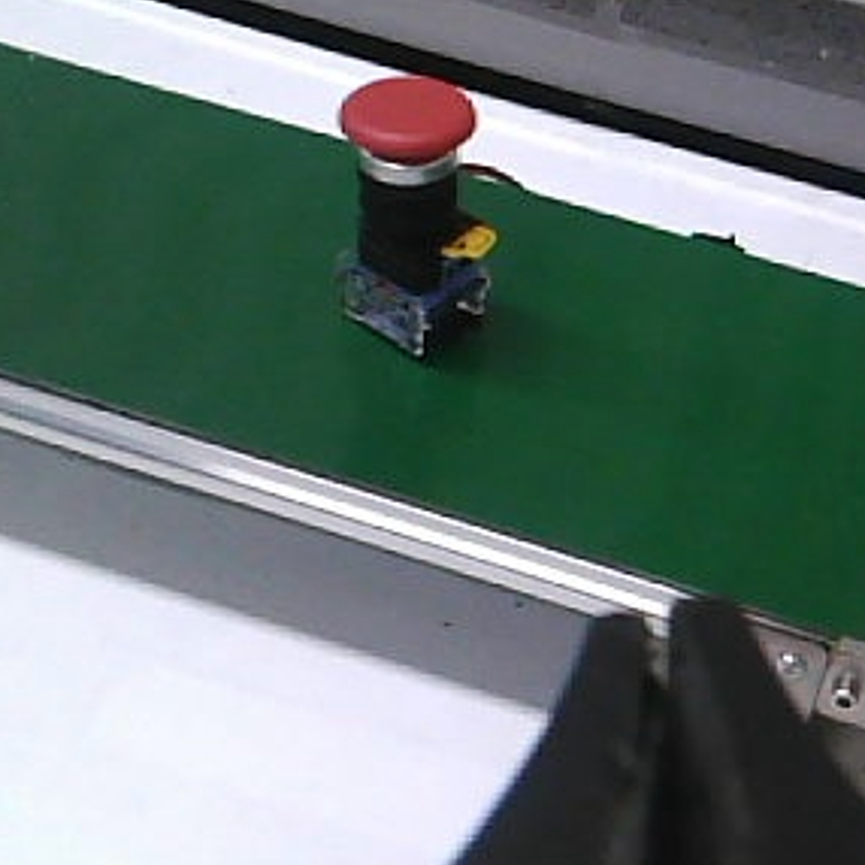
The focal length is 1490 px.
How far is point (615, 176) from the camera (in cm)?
65.6
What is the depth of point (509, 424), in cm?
42.7
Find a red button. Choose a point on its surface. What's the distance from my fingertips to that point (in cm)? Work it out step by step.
Where the fingertips would meet: at (691, 724), depth ≈ 11.7 cm
Red button: at (409, 122), depth ≈ 41.2 cm
Forward = object depth − fingertip depth = 41.2 − 11.7 = 29.5 cm
Right of the fingertips ≈ -7.0 cm
Down from the fingertips ≈ -8.6 cm
Straight-line distance = √(forward² + right² + down²) = √(29.5² + (-7.0)² + (-8.6)²) = 31.5 cm
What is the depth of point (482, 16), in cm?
67.7
